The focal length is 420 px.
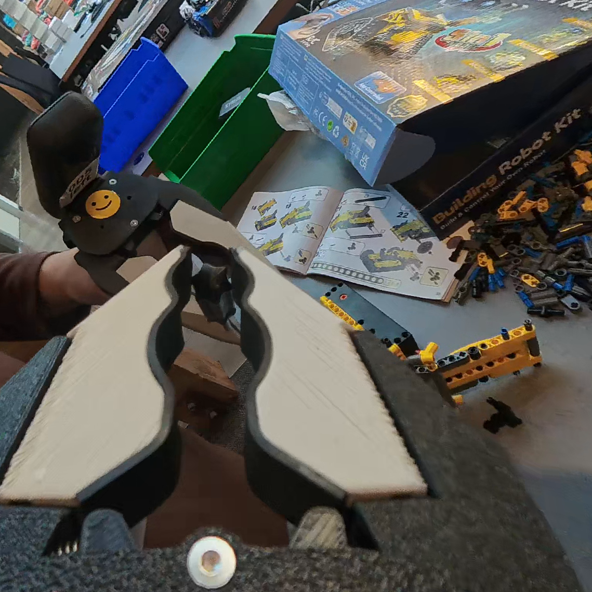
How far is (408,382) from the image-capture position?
90mm

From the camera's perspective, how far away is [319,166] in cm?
64.0

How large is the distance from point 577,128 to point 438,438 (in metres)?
0.45

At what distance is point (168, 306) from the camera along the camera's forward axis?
0.10 meters

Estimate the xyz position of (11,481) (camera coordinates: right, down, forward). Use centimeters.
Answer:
(-4.4, 2.8, 5.7)

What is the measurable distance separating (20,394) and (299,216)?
54.1cm

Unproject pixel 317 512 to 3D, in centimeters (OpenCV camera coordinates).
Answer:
(0.2, 3.2, 6.5)

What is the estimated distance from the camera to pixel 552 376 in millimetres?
370

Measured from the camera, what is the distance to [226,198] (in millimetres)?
735

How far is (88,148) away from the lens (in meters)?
0.24

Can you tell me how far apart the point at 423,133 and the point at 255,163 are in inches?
16.04

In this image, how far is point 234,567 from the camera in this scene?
51 millimetres

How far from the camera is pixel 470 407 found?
388 mm

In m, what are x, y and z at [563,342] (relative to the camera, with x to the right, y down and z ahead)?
(0.201, 0.035, 0.378)

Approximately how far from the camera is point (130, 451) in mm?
65
